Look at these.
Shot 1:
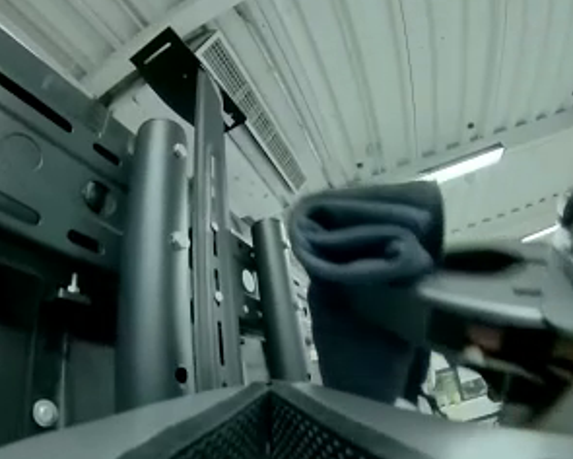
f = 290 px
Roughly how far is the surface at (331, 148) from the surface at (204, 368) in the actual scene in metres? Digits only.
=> 2.203
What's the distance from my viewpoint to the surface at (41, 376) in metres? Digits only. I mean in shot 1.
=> 0.147
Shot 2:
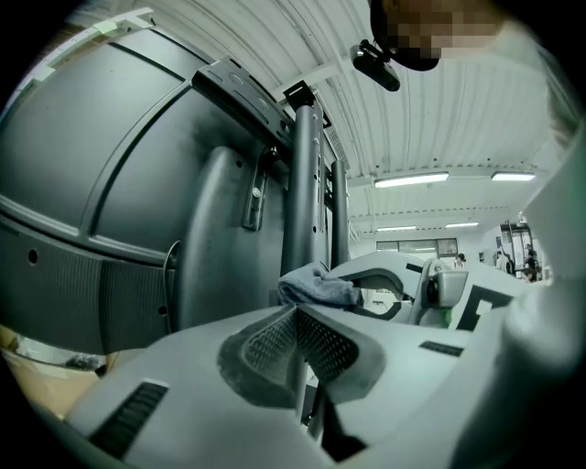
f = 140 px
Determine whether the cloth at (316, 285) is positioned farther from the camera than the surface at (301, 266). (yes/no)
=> no
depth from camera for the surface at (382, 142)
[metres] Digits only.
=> 1.548
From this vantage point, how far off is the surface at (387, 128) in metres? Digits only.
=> 1.312
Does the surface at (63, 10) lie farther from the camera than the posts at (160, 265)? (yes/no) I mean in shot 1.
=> yes
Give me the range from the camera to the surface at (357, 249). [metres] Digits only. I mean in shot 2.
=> 5.239
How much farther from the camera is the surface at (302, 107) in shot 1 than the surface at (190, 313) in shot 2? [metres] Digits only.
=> 1.768
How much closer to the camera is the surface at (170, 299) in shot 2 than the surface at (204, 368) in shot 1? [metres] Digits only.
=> 0.110
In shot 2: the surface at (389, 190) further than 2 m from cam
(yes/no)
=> yes
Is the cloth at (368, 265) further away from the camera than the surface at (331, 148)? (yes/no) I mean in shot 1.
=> no
